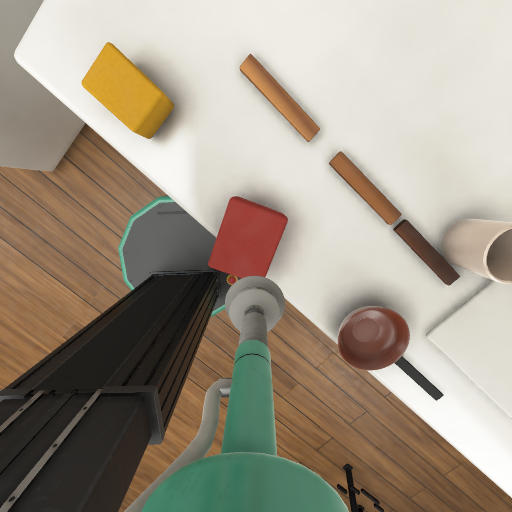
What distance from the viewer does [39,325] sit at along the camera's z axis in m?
1.408

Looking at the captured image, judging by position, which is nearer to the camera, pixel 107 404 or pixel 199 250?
pixel 107 404

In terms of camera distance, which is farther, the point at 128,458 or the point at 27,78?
the point at 27,78

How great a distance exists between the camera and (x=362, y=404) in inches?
59.56

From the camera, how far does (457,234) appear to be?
0.353 m

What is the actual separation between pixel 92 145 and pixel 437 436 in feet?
8.346

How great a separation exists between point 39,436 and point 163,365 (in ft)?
0.613

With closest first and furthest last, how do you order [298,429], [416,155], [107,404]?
[416,155] → [107,404] → [298,429]

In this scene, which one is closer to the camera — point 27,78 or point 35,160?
point 27,78

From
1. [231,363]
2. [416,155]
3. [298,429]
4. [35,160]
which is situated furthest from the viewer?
[298,429]

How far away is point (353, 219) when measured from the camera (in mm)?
377

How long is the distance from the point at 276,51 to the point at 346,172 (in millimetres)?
181

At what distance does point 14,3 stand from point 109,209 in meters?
0.738

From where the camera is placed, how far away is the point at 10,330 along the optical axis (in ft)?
4.653

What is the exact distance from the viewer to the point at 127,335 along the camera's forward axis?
595 millimetres

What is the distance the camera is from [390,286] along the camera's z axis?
40.2 cm

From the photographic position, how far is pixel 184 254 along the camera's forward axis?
1039 millimetres

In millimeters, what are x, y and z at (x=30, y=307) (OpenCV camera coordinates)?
(-1244, 284, 1382)

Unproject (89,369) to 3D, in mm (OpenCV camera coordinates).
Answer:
(-320, 218, 481)

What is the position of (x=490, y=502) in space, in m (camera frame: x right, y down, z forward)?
(1.588, 1.669, 1.696)

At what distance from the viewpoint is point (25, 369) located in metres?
1.481

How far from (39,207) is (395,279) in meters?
1.577

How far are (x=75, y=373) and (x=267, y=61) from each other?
24.04 inches
